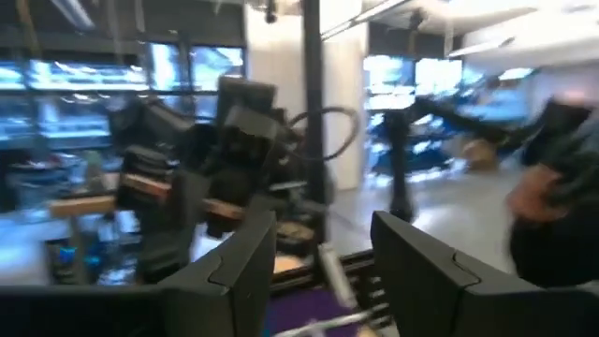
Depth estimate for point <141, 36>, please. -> 4.02 metres.
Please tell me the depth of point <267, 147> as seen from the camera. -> 0.27 metres.
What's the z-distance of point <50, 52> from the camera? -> 3.60 metres.
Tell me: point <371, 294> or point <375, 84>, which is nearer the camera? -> Point <371, 294>.
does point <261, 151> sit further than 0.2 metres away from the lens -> Yes.
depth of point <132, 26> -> 3.95 metres.
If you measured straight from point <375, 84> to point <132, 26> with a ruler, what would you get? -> 3.68 metres.
